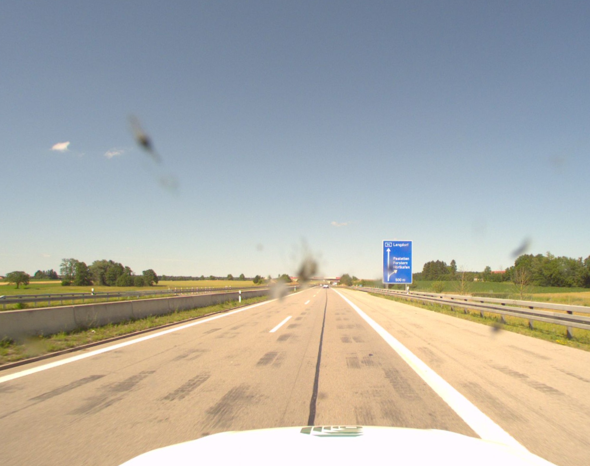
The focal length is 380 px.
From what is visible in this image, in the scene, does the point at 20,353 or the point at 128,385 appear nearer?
the point at 128,385

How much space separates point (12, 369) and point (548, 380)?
997 cm

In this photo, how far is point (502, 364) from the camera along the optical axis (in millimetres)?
6542

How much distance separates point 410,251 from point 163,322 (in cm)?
3901

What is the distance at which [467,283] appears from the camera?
58.5m

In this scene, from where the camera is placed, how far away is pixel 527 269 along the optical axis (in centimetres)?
5939

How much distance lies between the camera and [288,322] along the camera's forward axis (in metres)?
15.4

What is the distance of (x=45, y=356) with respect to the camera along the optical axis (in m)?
9.03

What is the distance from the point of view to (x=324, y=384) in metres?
5.62

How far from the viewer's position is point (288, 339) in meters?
10.5

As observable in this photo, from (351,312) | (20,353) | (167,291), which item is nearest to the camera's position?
(20,353)

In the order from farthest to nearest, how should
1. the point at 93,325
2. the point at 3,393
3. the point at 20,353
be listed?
1. the point at 93,325
2. the point at 20,353
3. the point at 3,393

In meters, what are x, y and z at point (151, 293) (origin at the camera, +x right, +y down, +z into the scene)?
(-16.79, 7.26, 46.26)

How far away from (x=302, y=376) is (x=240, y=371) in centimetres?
120

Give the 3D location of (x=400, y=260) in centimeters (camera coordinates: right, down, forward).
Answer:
(1400, 353, 4880)

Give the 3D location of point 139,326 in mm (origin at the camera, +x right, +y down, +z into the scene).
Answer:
(-5677, 3455, 14325)

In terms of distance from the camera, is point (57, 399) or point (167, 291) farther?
point (167, 291)

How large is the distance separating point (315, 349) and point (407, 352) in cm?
216

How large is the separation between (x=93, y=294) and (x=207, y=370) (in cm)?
3300

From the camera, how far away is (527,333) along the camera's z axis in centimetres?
1031

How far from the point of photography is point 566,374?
5.60 m

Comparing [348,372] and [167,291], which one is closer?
[348,372]

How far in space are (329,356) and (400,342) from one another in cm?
254
